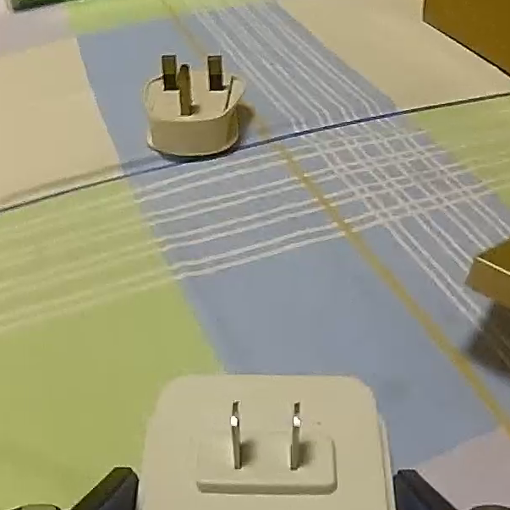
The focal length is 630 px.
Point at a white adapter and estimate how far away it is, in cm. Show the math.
Pixel: (265, 499)
Edges: (138, 503), (393, 503)
Apparent size = 393 - 138 = 255 px
True size ≈ 5.5 cm
Depth = focal length · true size / apparent size = 630 · 5.5 / 255 = 13.6 cm
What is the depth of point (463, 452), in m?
0.178
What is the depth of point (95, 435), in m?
0.182
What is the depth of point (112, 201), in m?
0.257
